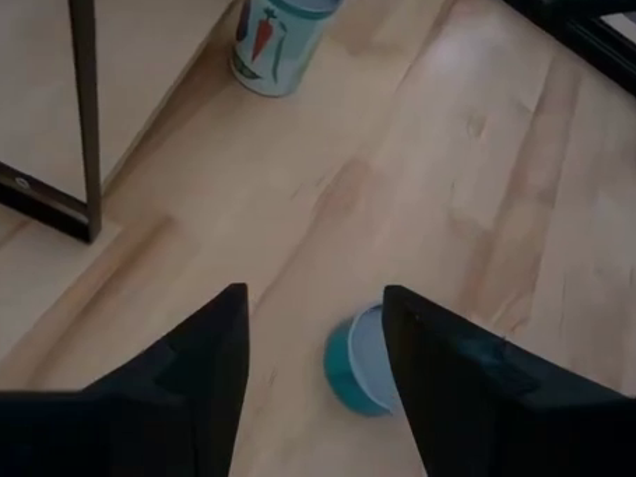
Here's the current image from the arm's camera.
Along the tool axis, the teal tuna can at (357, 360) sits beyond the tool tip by five inches.
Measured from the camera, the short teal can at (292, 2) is twelve inches away.
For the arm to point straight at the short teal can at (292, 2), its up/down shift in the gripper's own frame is four inches up.
